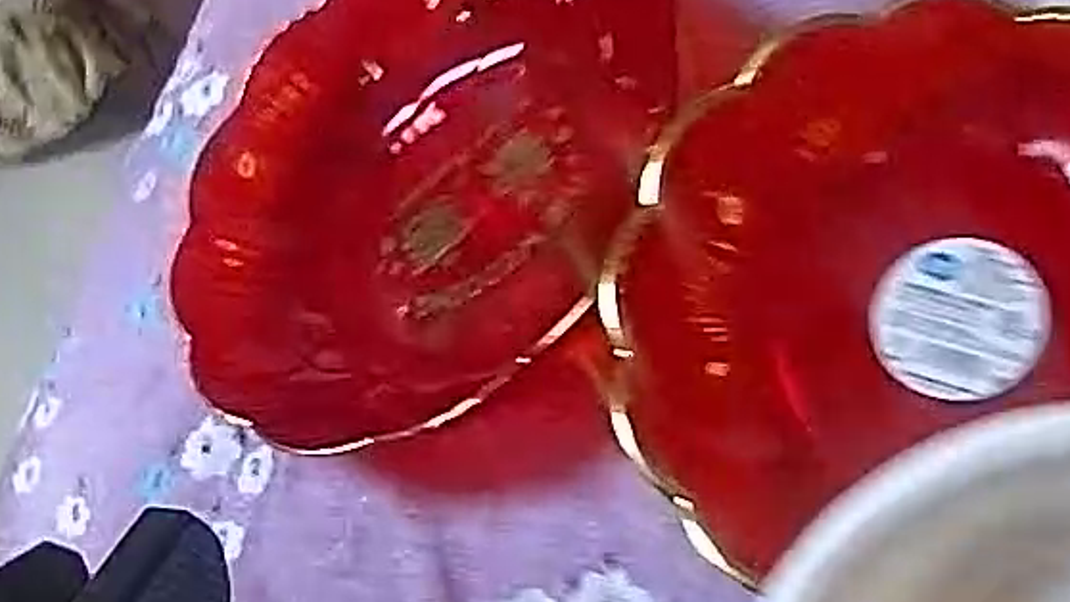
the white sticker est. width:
5 cm
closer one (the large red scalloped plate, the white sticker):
the white sticker
